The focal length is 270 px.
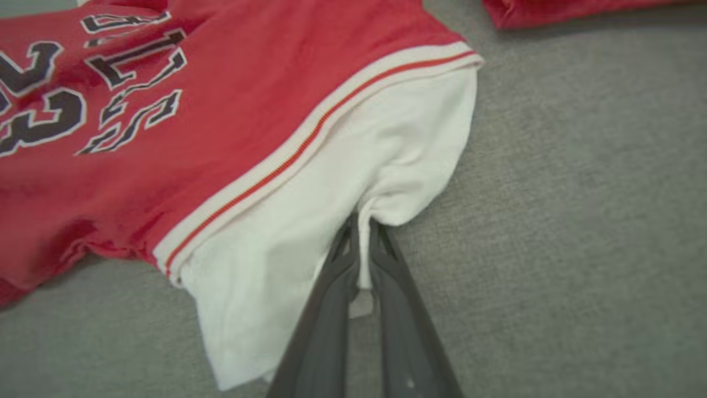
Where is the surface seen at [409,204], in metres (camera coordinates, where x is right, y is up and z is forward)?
(0.021, -0.002, 0.099)

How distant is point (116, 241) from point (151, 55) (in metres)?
0.122

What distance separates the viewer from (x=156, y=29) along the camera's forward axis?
162mm

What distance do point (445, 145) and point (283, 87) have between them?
0.080m

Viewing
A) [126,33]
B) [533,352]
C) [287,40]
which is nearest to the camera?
[533,352]

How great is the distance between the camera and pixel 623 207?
3.64 inches

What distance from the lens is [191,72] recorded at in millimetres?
151

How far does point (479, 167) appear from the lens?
10.7 cm

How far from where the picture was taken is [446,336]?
9.2 centimetres

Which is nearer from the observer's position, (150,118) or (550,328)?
(550,328)

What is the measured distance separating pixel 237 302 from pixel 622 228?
0.135m

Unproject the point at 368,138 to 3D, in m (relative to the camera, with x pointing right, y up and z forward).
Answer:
(0.006, 0.023, 0.104)

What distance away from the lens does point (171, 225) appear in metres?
0.110

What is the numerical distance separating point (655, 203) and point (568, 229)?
32mm

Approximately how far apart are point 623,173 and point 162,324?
191mm

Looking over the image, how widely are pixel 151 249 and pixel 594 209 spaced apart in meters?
0.169

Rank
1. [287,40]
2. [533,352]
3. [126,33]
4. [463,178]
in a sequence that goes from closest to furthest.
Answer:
[533,352] → [463,178] → [287,40] → [126,33]

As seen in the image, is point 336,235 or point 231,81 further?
point 231,81

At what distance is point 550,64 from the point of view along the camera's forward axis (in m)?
0.116

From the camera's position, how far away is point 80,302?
4.98 inches

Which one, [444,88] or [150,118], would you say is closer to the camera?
[444,88]

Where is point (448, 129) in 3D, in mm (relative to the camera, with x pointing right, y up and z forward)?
(38, 27, 107)

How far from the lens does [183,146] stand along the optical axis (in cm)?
12.8
